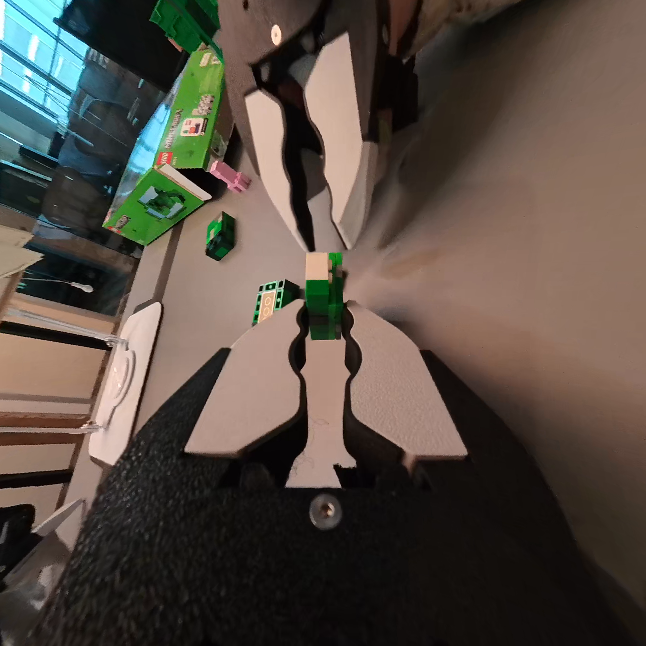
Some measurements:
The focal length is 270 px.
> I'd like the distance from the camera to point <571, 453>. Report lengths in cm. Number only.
9.6
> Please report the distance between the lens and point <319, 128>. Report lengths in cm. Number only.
13.8
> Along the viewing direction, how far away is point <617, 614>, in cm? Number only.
8.0
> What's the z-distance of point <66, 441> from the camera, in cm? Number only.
186.4
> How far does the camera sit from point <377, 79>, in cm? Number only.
11.9
